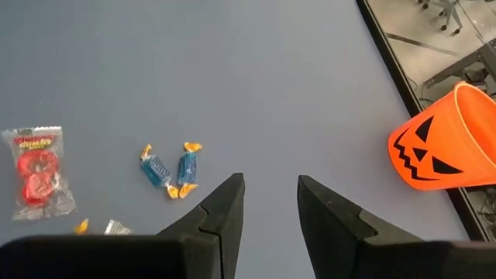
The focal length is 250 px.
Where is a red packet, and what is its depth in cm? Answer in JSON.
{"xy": [38, 170], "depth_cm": 19.9}
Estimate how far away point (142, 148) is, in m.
0.248
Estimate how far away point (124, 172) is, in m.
0.232
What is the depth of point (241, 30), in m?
0.376
